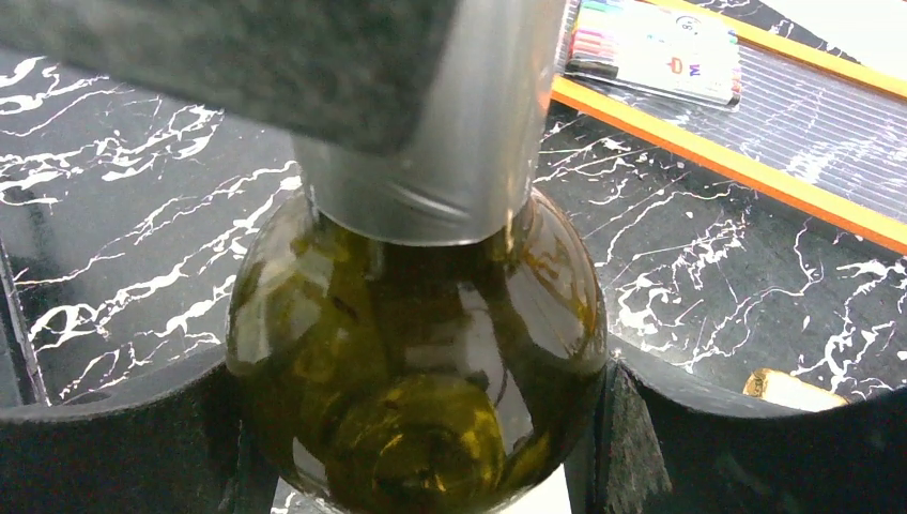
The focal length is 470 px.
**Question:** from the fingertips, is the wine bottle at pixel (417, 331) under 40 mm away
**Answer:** No

